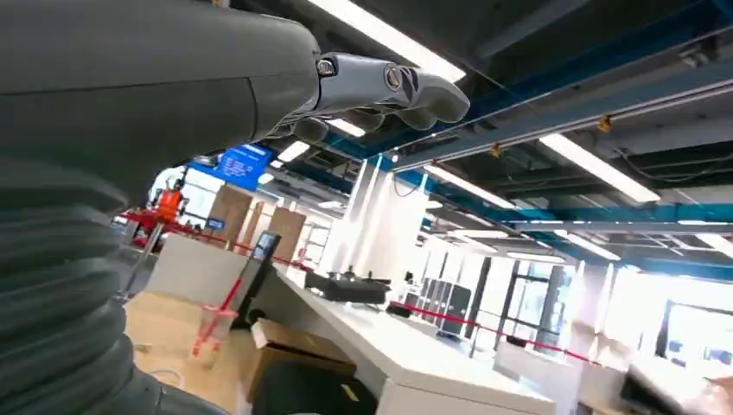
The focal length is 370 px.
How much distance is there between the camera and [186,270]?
1480 mm

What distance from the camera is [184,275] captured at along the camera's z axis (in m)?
1.474

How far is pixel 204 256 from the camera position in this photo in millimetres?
1510

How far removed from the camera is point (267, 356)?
739 mm

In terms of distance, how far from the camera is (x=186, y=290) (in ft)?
4.820
